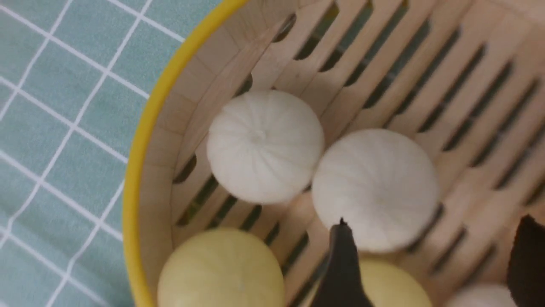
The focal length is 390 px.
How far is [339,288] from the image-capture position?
8.3cm

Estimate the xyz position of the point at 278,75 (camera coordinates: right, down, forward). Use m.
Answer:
(-0.001, -0.043, 0.194)

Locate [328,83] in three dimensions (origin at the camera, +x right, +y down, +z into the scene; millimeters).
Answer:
(24, -38, 192)

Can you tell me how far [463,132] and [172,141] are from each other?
0.138 metres

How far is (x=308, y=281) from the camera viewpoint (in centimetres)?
18.8

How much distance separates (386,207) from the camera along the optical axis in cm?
14.7

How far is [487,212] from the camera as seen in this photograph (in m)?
0.179

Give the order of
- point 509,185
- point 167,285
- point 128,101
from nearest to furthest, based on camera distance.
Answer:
point 167,285 → point 509,185 → point 128,101

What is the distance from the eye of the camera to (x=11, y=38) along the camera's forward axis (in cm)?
25.3

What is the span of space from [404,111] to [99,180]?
17.7cm

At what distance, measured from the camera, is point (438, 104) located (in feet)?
0.610

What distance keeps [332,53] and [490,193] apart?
10.0 centimetres

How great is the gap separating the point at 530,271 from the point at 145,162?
141 mm

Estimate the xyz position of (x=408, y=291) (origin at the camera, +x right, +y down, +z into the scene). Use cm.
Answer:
(5.2, 5.3, 15.8)

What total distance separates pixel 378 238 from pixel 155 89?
0.109 meters

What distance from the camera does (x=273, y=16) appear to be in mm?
185

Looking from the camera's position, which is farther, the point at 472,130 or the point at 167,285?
the point at 472,130

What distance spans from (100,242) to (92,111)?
0.257ft

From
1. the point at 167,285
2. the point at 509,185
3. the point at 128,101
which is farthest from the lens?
the point at 128,101

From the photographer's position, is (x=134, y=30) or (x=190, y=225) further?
(x=134, y=30)

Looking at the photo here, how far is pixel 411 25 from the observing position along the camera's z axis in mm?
188

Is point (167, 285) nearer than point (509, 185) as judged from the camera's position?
Yes

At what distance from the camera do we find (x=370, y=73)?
0.623ft
